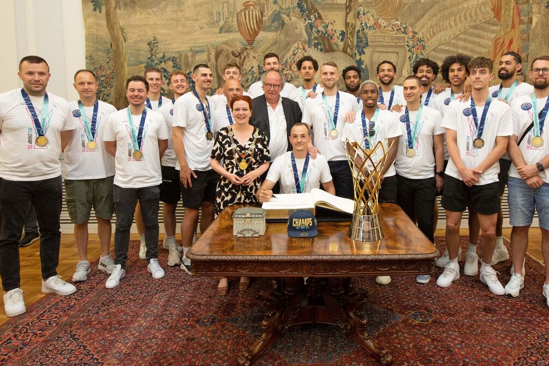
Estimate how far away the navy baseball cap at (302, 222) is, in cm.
216.6
